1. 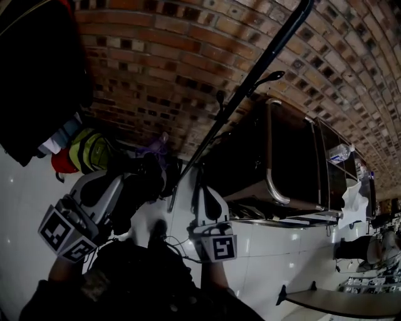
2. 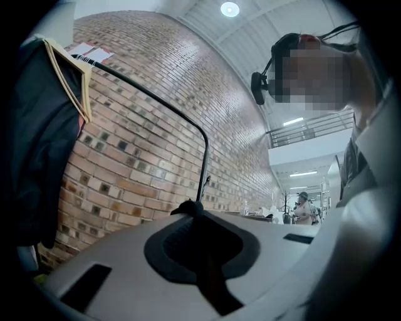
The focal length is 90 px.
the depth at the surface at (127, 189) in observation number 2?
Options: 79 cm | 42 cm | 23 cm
42 cm
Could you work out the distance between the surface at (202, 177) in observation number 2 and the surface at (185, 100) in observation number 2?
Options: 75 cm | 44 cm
75 cm
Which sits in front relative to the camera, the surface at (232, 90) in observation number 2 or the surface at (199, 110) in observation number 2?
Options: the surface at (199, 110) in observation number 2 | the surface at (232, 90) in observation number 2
the surface at (199, 110) in observation number 2
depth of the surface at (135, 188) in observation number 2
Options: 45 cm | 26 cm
45 cm
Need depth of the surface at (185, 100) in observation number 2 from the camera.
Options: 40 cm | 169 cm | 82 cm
82 cm
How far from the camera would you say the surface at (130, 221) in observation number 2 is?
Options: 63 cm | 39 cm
39 cm
